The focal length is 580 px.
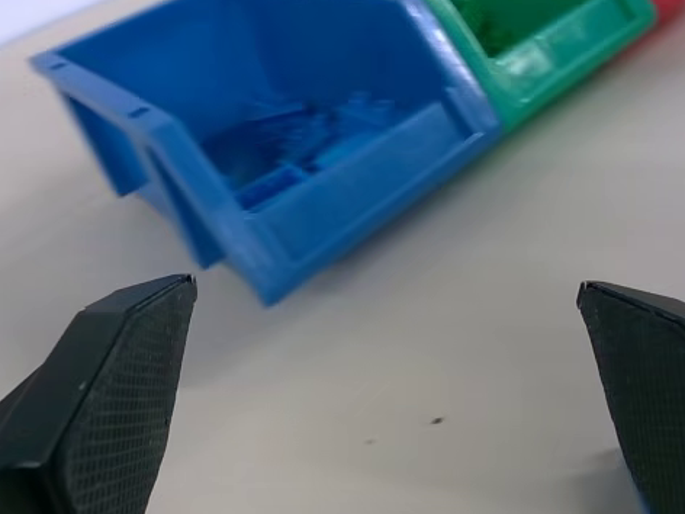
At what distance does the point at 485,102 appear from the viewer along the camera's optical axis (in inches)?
8.74

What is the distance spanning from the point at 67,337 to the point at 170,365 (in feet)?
0.068

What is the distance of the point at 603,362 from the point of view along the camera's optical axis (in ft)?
0.313

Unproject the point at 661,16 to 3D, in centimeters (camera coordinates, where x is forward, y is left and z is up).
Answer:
(28.3, -15.9, 12.0)

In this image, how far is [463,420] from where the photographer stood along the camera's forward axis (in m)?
0.163

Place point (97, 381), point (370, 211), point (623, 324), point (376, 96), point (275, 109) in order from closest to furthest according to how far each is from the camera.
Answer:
point (97, 381) → point (623, 324) → point (370, 211) → point (376, 96) → point (275, 109)

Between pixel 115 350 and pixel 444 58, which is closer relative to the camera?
pixel 115 350

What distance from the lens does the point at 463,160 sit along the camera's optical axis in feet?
0.719

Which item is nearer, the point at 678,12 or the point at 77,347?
the point at 77,347

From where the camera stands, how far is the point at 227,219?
179 mm

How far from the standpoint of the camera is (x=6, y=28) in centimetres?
58.0

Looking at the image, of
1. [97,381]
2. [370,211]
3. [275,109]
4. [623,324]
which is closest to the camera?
[97,381]

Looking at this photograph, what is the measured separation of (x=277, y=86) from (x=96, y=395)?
270 mm

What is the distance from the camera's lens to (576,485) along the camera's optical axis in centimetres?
14.1

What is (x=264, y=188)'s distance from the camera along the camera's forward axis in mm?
209

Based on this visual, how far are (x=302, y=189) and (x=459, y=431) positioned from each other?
9.0 centimetres

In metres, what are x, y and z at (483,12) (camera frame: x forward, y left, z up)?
(0.328, -0.081, 0.141)

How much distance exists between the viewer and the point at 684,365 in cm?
7.2

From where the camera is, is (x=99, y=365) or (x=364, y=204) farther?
(x=364, y=204)

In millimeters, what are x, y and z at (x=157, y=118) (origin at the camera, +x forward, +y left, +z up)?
(179, 58, 43)

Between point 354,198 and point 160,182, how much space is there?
6.6 centimetres

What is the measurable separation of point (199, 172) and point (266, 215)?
0.025 meters
